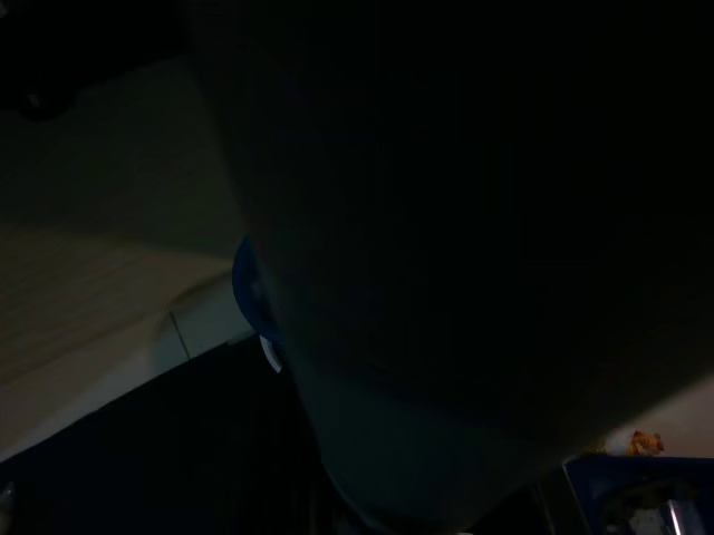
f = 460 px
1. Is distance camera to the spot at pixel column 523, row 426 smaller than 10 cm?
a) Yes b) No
a)
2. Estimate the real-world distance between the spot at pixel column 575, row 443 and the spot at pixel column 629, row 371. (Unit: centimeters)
1.6 cm
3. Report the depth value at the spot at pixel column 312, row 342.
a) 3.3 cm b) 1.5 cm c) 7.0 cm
c)
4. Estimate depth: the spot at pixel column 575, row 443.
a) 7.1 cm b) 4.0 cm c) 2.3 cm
a)
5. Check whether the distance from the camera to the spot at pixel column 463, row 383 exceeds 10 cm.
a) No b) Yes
a)
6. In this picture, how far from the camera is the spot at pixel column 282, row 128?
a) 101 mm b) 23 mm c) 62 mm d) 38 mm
c)
